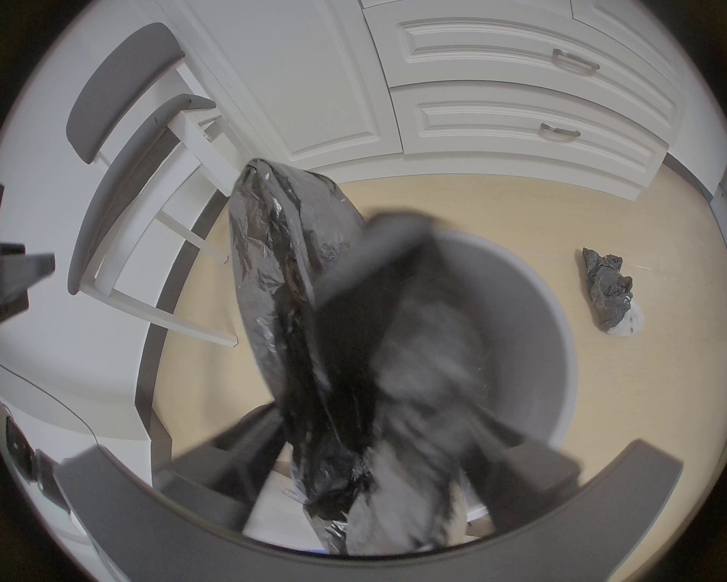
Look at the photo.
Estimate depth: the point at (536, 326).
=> 12.1 centimeters.
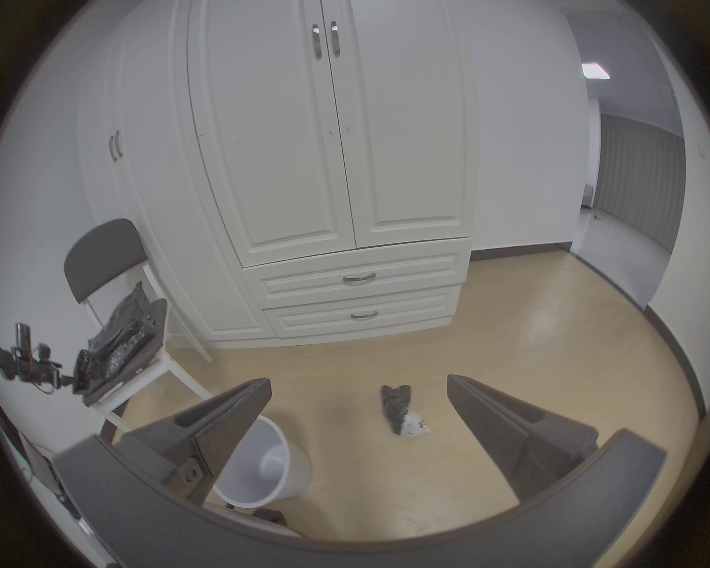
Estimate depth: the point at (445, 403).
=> 56.2 centimeters.
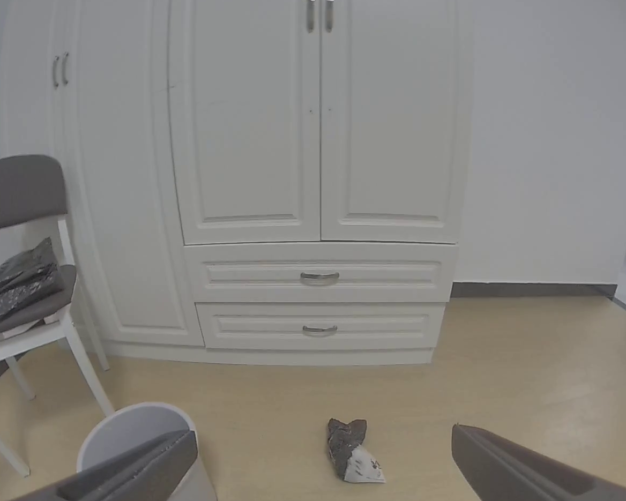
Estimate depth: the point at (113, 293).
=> 83.9 centimeters.
